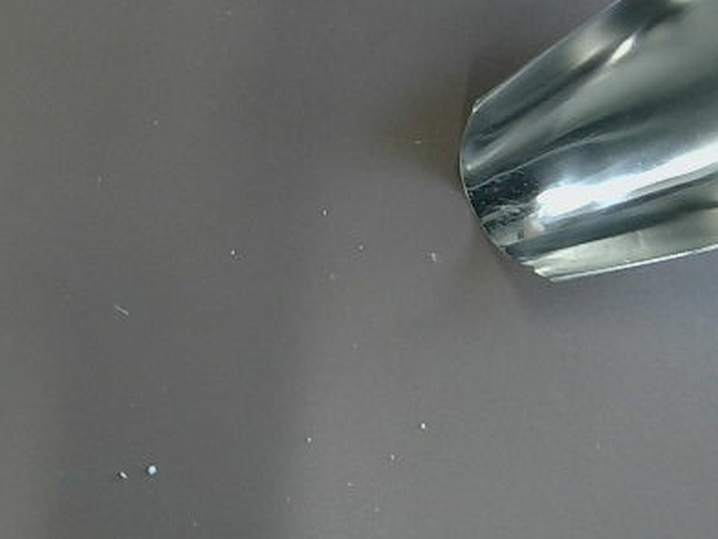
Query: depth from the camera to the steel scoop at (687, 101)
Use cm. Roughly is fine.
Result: about 29 cm
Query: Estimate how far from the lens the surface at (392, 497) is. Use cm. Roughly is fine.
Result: about 32 cm
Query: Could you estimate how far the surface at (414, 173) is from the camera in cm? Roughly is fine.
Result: about 31 cm
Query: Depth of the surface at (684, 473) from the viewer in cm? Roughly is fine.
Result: about 32 cm
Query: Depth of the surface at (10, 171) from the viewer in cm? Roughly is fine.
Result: about 31 cm
